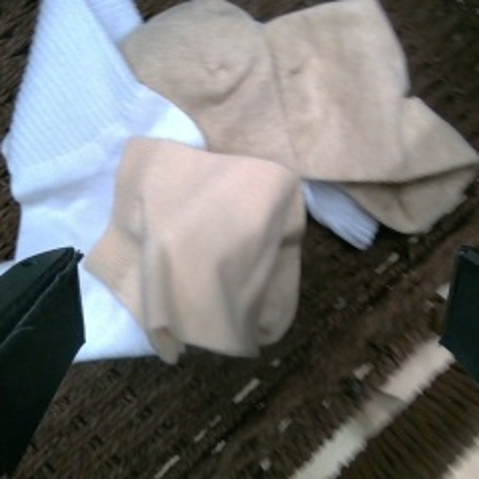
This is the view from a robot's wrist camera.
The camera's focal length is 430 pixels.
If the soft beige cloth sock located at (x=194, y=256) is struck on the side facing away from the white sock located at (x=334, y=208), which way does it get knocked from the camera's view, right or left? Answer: Right
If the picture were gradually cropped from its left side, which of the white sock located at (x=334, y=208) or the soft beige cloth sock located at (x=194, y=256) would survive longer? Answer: The white sock
